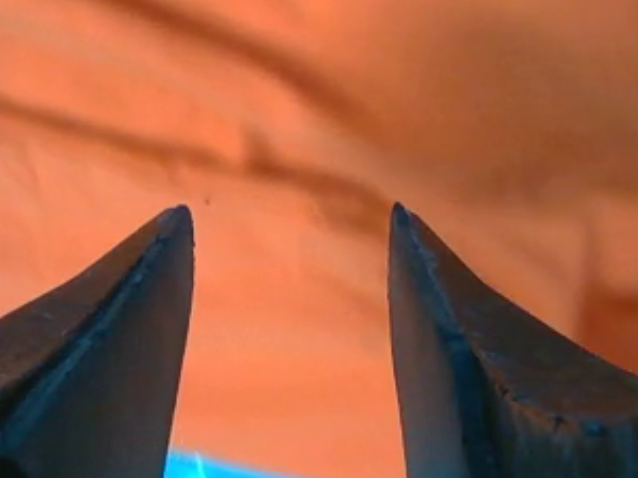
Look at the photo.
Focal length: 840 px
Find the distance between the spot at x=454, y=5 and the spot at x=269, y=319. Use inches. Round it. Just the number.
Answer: 4
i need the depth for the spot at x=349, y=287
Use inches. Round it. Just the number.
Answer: 9
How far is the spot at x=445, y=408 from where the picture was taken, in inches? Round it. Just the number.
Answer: 3
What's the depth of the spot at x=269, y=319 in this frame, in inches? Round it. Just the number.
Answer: 10
